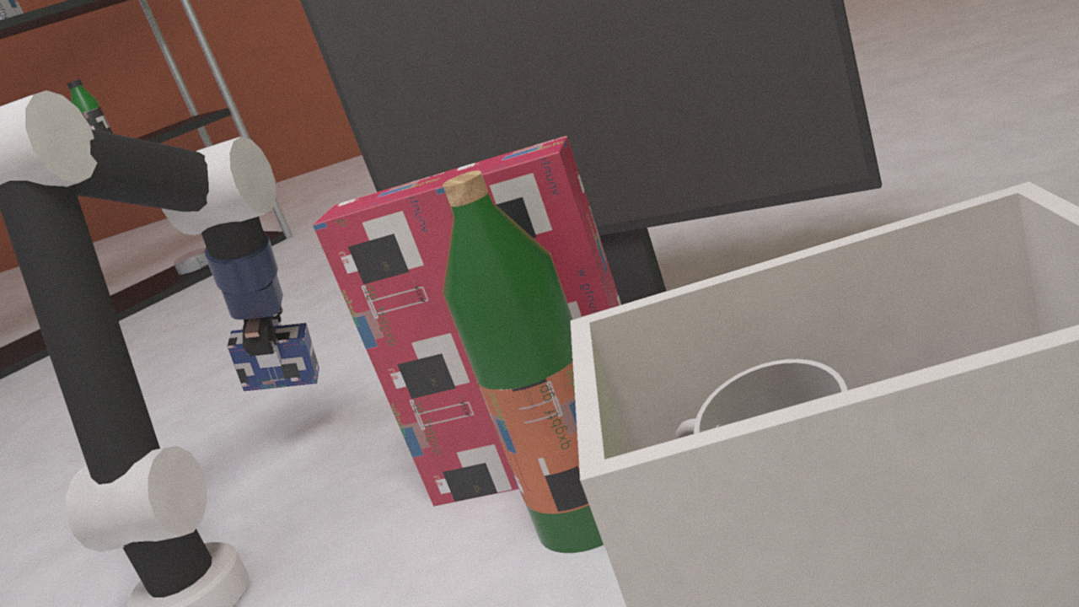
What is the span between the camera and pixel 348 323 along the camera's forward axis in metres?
1.545

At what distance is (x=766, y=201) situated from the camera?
38.91 inches

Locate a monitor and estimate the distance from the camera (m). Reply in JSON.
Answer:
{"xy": [619, 99], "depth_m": 1.004}

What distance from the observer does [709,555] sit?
1.520 ft

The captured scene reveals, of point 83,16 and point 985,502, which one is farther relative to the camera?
point 83,16

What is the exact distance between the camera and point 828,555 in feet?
1.518

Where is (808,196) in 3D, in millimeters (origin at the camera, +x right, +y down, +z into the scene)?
(271, -107, 968)

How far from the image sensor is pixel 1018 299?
615 millimetres

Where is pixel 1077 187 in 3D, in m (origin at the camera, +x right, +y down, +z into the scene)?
(0.623, -0.134, 1.113)

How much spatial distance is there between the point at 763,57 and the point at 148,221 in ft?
9.440

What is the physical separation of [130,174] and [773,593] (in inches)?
26.68

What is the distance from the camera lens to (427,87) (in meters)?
1.092

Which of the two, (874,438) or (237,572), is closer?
(874,438)

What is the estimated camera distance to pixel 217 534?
1015 mm

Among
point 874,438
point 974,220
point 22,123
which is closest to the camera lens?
point 874,438

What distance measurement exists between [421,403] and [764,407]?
0.375 m

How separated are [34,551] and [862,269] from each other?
998mm

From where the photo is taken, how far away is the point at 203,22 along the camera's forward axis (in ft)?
10.081
